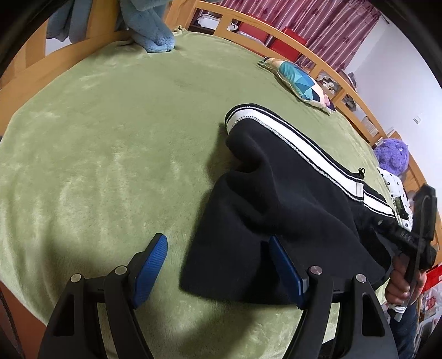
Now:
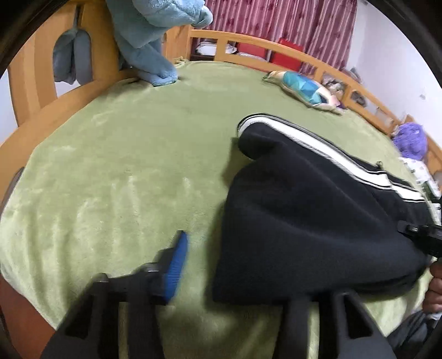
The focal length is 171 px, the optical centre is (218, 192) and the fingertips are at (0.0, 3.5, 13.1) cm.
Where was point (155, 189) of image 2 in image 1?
[144, 170]
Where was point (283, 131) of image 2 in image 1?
[271, 128]
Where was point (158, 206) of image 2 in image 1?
[147, 191]
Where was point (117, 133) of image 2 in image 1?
[105, 101]
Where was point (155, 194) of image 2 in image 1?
[144, 177]
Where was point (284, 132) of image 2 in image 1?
[273, 129]
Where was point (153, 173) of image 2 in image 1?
[142, 152]
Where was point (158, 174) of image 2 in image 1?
[147, 153]
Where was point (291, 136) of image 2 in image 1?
[279, 133]
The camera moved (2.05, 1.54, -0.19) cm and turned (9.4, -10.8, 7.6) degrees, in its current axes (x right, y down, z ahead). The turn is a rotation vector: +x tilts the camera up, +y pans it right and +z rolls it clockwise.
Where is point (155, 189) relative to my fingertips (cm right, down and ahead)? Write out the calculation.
Match in image 1: (144, 170)
Lens distortion: too large to triangulate
Depth by eye ~ 15.5 cm
Right of the camera ~ -5.9 cm
Down from the camera ~ -0.3 cm
From the fingertips = (right, down, depth) - fingertips = (-5.9, -0.3, 15.5) - (0.0, 3.5, 13.1) = (-5.9, -3.8, 2.4) cm
Between the fingers? no
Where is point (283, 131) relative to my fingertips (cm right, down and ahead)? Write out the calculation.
Match in image 1: (271, 128)
Lens distortion: noticeable, but triangulation still works here
Corrected for the turn = (271, 128) rotated by (-9.4, 10.8, -7.6) degrees = (297, 146)
Parallax in y = 146 - 131 = 15 px
Pixels from centre = 146 - 192 = -46 px
Depth = (focal length * move down - pixels from centre * move ahead) / parallax = (171 * 1.54 - (-46) * (-0.19)) / 15 = (263.34 - 8.74) / 15 = 254.6 / 15 = 17.0 cm
Right of the camera ~ 7.1 cm
Down from the camera ~ -6.6 cm
From the fingertips = (right, down, depth) - fingertips = (7.1, -6.6, 17.0) - (0.0, 3.5, 13.1) = (7.1, -10.1, 3.9) cm
Between the fingers? no
